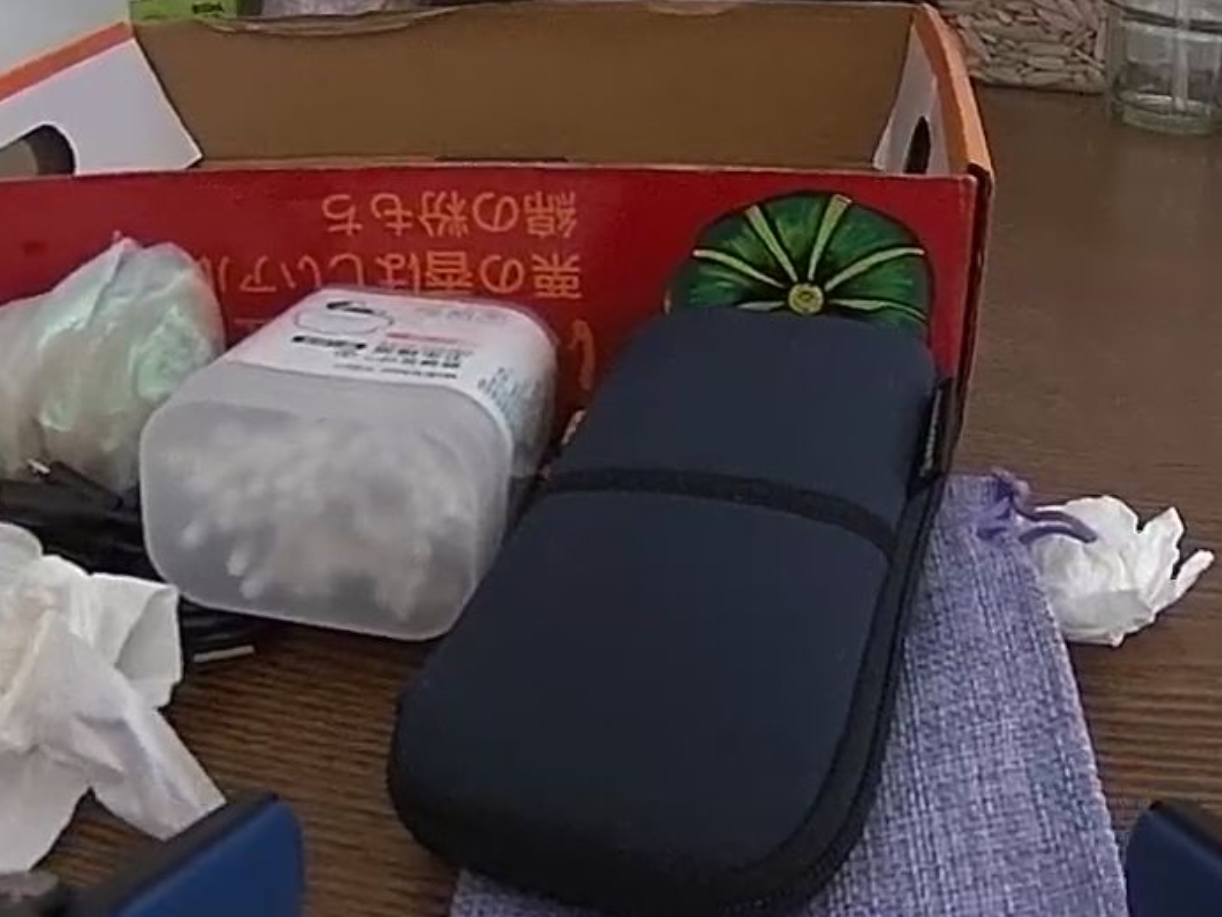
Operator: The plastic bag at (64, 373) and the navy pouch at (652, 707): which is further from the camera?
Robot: plastic bag
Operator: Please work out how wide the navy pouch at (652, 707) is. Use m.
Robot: 0.066
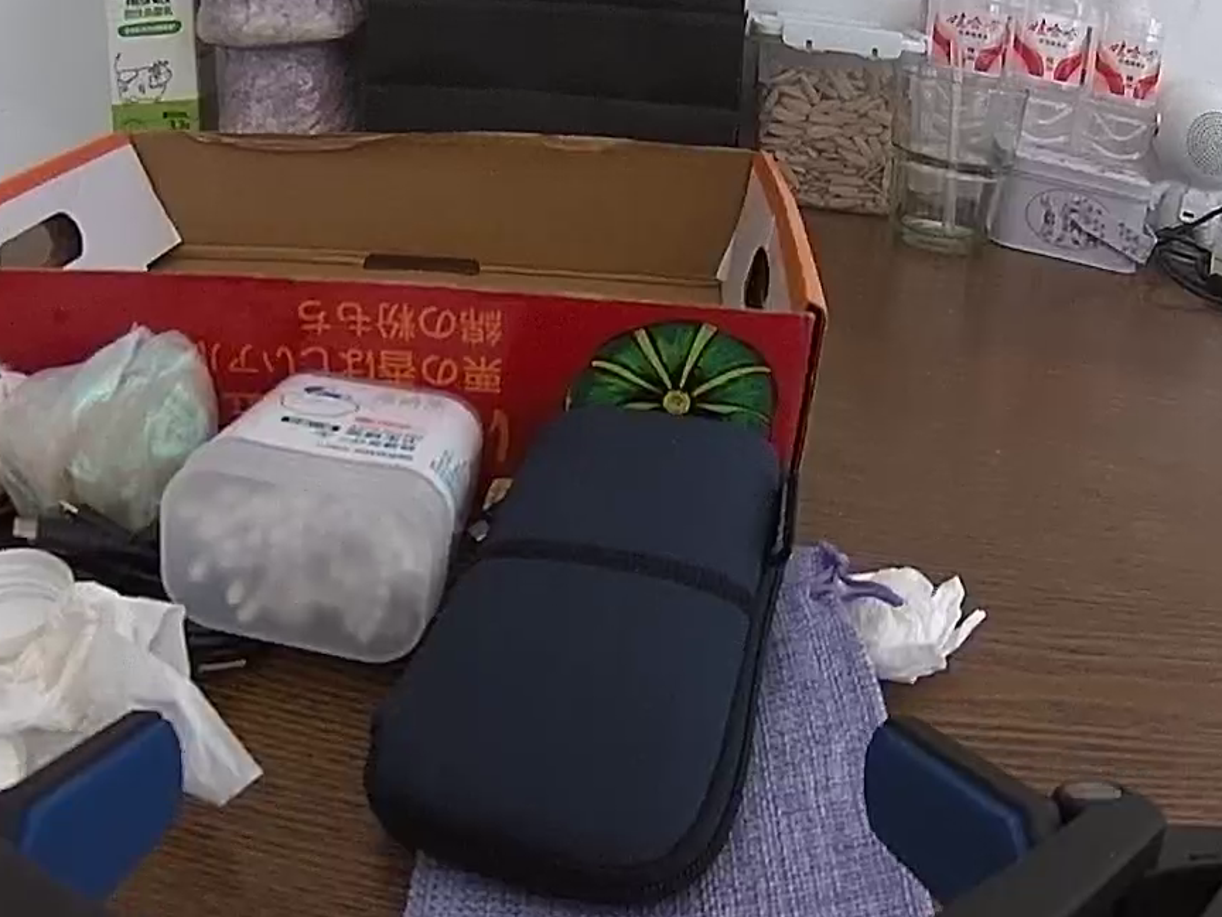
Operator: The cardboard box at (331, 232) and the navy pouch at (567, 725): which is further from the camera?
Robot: cardboard box
